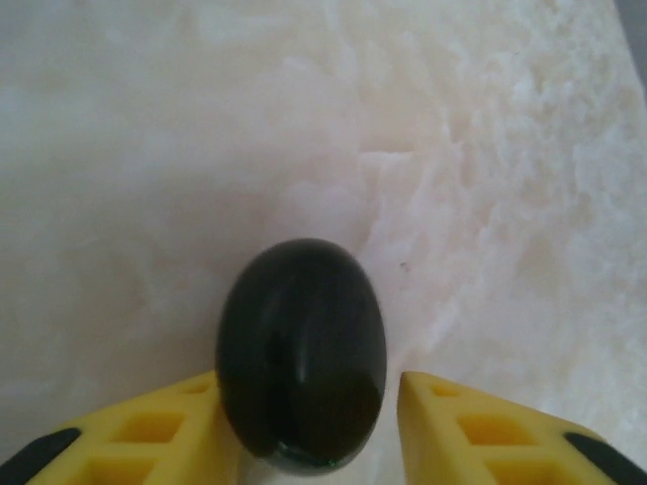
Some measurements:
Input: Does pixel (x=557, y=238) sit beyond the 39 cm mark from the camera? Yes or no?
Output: no
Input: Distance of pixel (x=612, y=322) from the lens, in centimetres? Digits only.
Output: 19.1
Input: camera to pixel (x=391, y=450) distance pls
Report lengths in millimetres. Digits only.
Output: 117
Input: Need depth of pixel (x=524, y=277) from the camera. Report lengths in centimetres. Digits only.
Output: 15.9
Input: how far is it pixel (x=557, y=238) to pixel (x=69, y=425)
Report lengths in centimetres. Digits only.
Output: 18.6
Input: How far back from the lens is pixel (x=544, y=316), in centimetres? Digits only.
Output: 16.3
